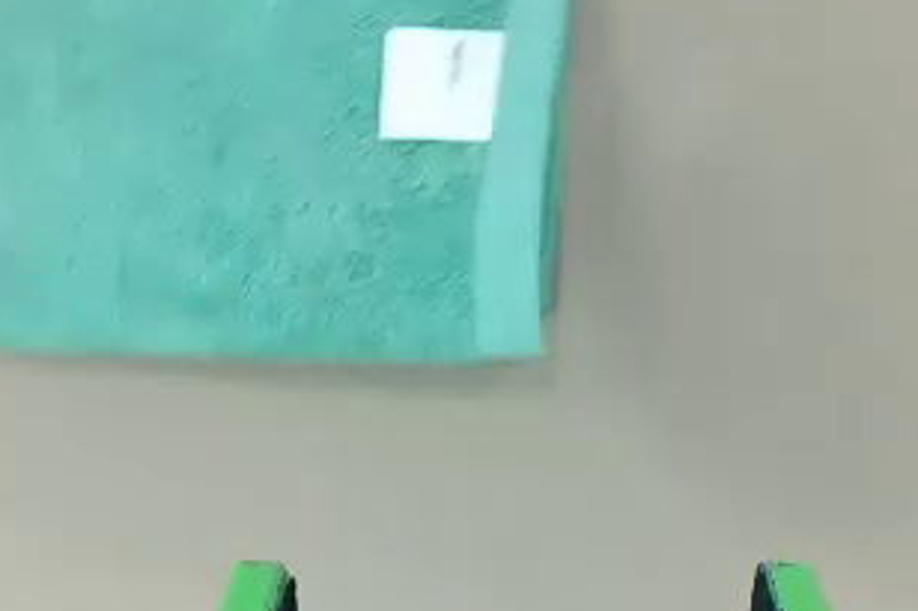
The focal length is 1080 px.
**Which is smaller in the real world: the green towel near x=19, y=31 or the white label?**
The white label.

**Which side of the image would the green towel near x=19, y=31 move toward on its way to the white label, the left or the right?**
Right.

